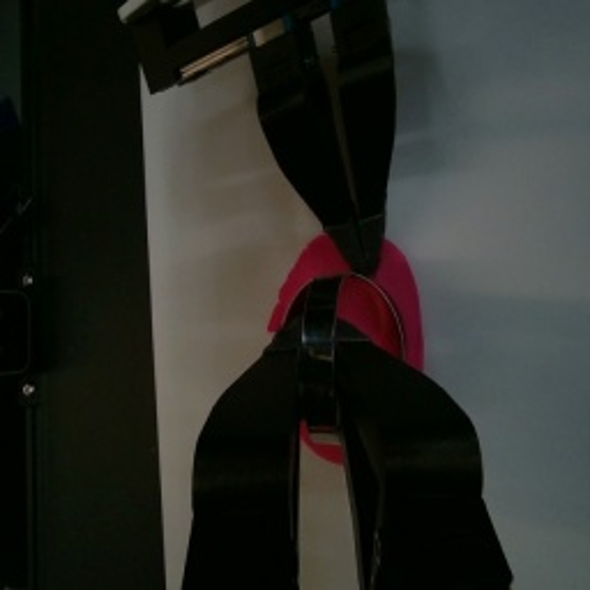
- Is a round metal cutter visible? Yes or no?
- yes
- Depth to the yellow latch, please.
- I can't see the yellow latch here.
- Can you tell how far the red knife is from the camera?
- I can't see the red knife here.
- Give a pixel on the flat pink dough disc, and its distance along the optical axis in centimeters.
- 404,289, 17.7 cm
